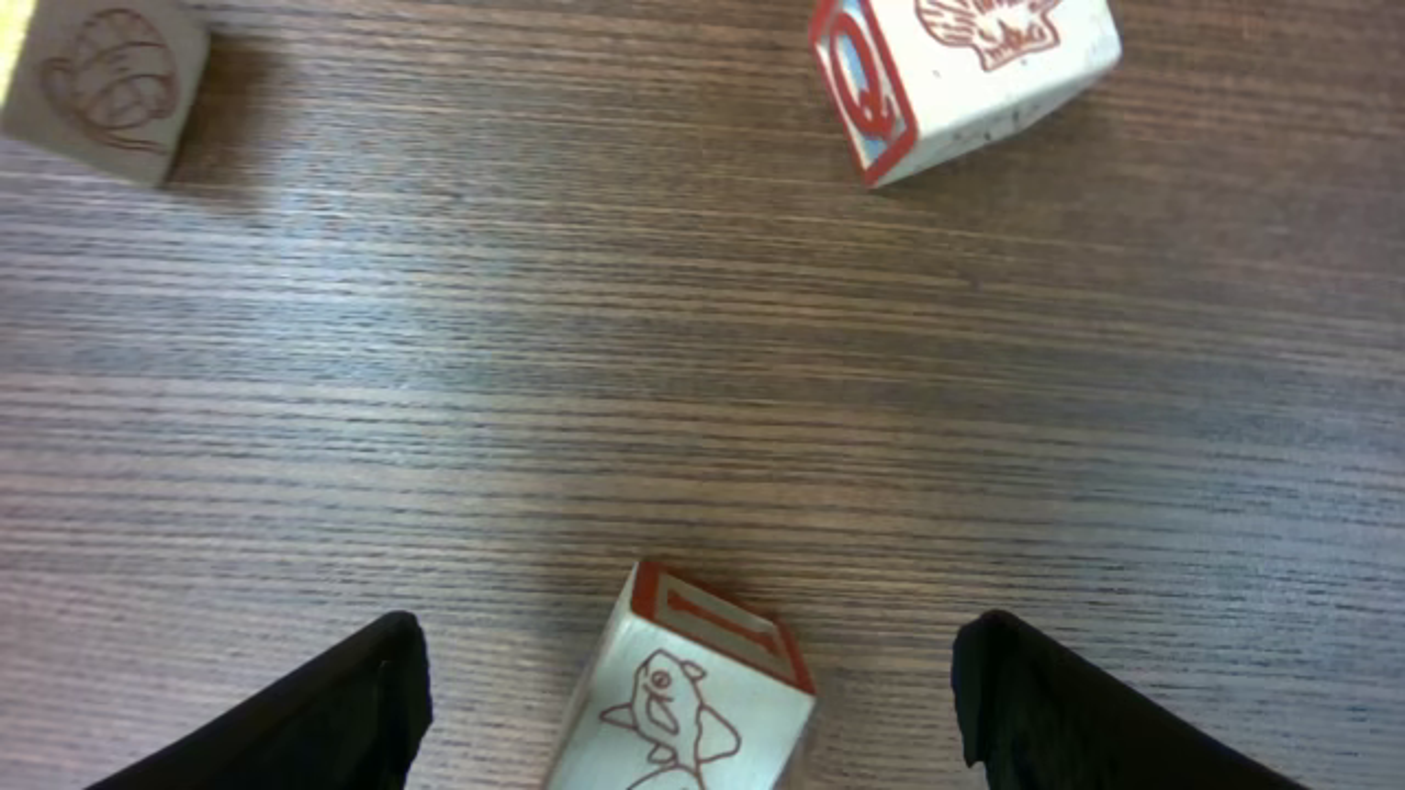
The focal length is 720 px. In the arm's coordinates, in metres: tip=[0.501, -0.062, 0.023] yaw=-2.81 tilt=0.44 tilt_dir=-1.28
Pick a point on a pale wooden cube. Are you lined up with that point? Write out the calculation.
Pale wooden cube: pixel (949, 69)
Spot straight below the gripper: (695, 634)
Error right in the image ≈ 0.034 m
Error up in the image ≈ 0.079 m
Image right, in the arm's axes = (cos(yaw), sin(yaw)) = (cos(-2.81), sin(-2.81)) = (-0.946, -0.326)
Image up, in the arm's axes = (-sin(yaw), cos(yaw)) = (0.326, -0.946)
Move = error right × image right + error up × image up = 0.034 × (-0.946, -0.326) + 0.079 × (0.326, -0.946) = (-0.006, -0.086) m
Goal = tip + move = (0.501, -0.062) + (-0.006, -0.086) = (0.495, -0.148) m
Length of the move = √((-0.006)² + (-0.086)²) = 0.086 m
Lined up (within 0.02 m)? 0.086 ≥ 0.02, so no
